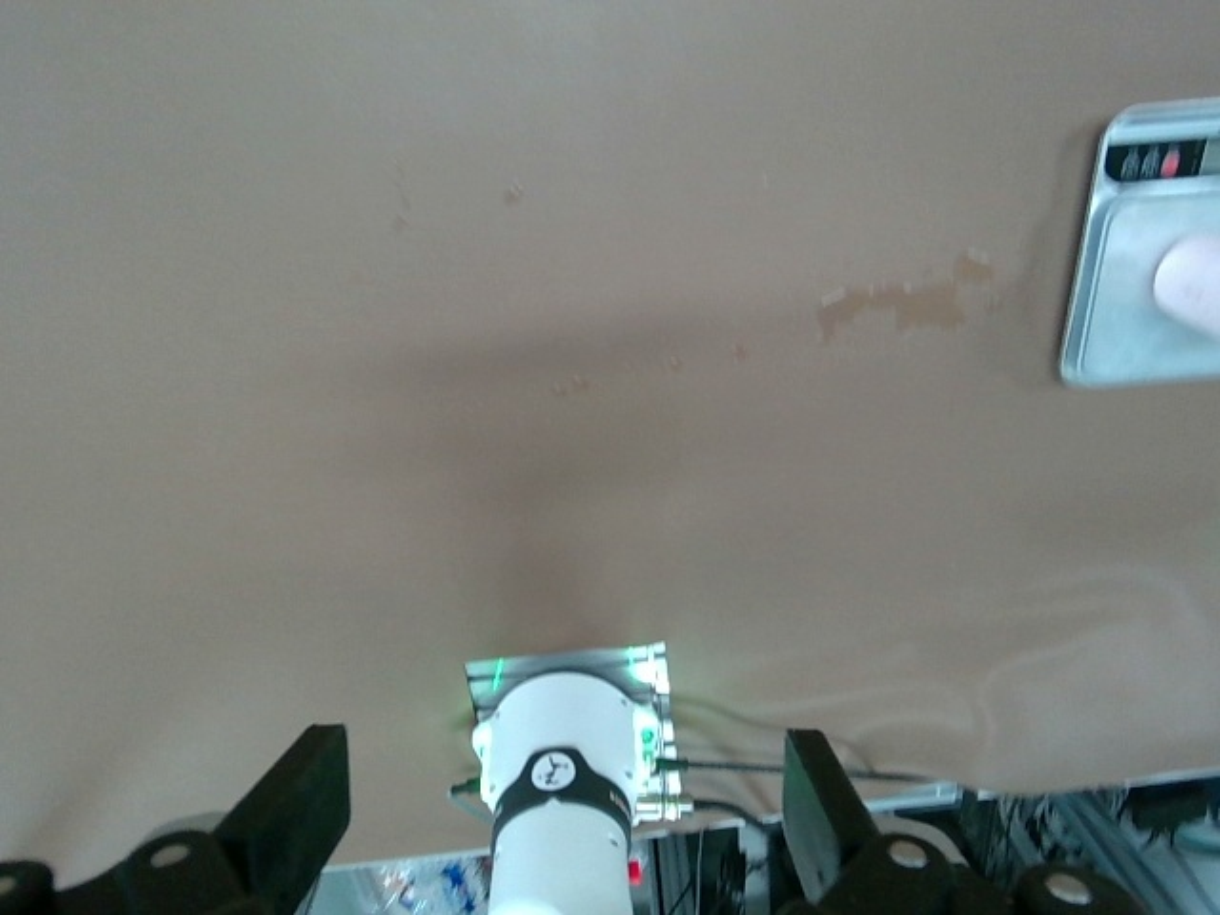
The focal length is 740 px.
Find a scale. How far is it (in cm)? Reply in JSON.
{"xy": [1154, 201], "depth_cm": 52.7}
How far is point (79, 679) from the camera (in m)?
0.707
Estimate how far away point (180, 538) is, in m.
0.647
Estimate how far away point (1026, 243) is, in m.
0.569
